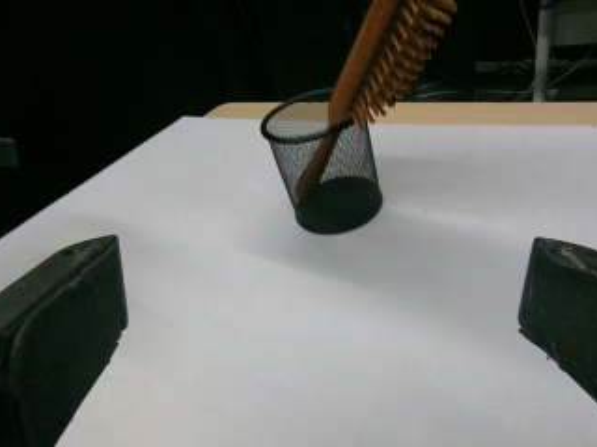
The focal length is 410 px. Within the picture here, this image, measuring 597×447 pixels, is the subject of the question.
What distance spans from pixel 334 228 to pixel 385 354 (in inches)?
5.05

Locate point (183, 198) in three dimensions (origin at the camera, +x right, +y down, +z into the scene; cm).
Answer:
(-13.8, -3.0, 48.3)

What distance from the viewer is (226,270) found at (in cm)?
35.5

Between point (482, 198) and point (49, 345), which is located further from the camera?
point (482, 198)

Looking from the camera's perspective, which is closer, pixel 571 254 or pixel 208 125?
pixel 571 254

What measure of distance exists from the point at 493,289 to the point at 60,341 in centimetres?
26.2

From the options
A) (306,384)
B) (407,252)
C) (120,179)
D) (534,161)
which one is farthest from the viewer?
(120,179)

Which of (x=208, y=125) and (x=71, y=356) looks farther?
(x=208, y=125)

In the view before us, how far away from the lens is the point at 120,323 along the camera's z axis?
8.6cm

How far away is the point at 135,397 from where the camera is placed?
0.275m

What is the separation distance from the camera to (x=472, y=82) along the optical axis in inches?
71.94

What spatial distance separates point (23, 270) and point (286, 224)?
31.3 cm

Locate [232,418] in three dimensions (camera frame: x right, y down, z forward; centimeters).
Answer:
(-4.1, 11.9, 24.6)

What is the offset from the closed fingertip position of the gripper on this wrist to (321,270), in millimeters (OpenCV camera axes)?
(13, 31, 211)

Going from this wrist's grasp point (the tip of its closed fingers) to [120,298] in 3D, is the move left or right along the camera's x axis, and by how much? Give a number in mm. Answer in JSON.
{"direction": "left", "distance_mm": 43}

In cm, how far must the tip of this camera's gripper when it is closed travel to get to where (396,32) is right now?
16.5

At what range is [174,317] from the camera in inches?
12.85

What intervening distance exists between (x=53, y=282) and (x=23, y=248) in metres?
0.520

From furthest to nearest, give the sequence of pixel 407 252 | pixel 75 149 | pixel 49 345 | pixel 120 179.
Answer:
1. pixel 75 149
2. pixel 120 179
3. pixel 407 252
4. pixel 49 345

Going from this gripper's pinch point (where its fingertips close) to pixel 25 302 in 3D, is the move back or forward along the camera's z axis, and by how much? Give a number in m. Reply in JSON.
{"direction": "back", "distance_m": 0.051}

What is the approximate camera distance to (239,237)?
0.389 meters

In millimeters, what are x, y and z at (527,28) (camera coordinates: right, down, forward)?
(980, -838, 1760)

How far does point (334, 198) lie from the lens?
0.333m

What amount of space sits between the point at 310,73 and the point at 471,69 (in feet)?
2.320

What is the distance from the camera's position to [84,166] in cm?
133.3

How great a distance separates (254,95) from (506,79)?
3.825 ft

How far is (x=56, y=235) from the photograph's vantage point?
49.3cm
